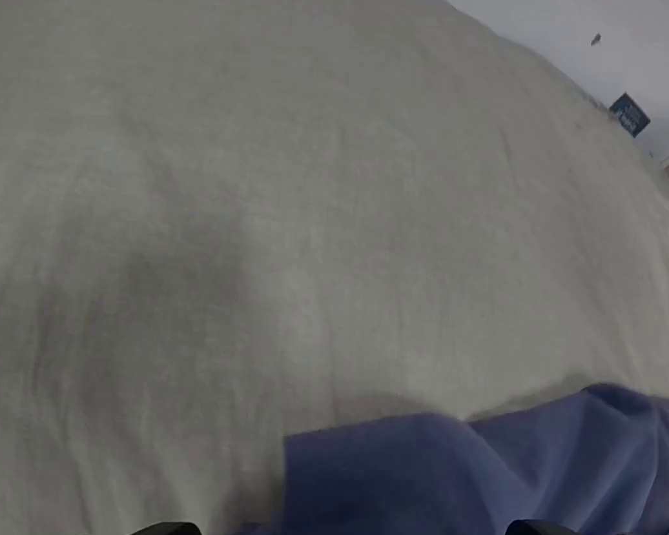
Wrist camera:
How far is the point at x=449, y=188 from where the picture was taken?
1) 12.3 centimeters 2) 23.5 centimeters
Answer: 2
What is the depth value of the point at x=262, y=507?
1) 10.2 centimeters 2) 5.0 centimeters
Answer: 1
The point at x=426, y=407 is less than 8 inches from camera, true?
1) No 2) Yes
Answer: 2
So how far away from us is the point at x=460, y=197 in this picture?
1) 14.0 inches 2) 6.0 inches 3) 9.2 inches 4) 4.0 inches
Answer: 3
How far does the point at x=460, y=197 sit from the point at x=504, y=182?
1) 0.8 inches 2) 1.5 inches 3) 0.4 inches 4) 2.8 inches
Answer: 4
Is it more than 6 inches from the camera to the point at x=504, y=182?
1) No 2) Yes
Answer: 2
